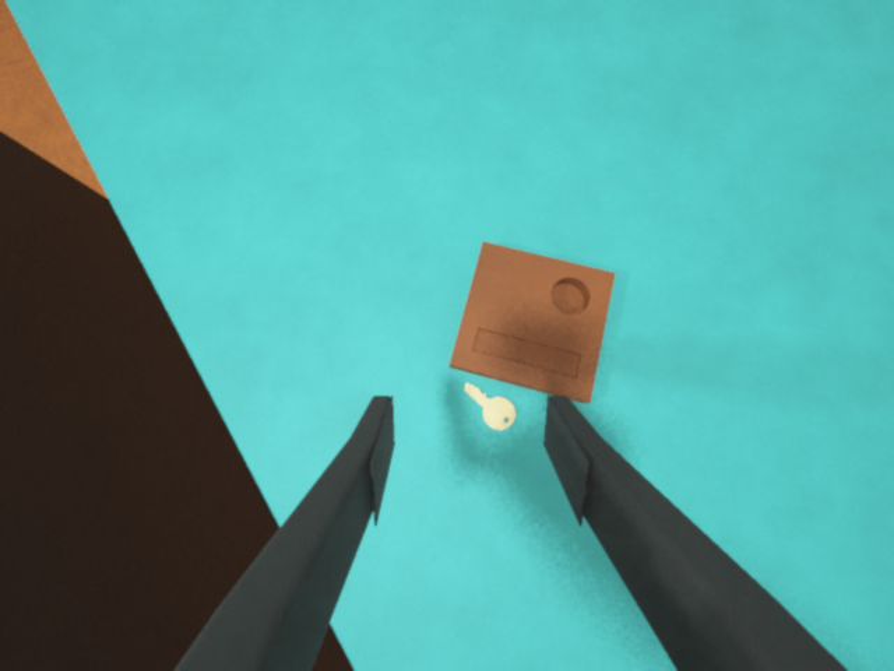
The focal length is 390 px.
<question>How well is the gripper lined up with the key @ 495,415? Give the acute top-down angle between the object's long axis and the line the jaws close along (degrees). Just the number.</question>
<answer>23</answer>
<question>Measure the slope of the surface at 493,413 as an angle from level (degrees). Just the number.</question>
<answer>0</answer>
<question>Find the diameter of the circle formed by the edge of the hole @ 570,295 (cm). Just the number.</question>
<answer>2.7</answer>
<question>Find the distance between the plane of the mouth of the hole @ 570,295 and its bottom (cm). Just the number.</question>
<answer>1.3</answer>
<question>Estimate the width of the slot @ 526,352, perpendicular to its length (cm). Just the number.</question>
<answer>1.7</answer>
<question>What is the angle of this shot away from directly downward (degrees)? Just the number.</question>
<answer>12</answer>
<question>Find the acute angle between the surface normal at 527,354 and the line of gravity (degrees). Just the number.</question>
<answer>0</answer>
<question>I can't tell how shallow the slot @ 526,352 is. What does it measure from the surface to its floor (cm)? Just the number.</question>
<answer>0.4</answer>
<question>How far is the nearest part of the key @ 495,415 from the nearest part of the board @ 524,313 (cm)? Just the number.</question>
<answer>0.7</answer>
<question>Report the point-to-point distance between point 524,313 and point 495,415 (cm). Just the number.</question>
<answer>7.4</answer>
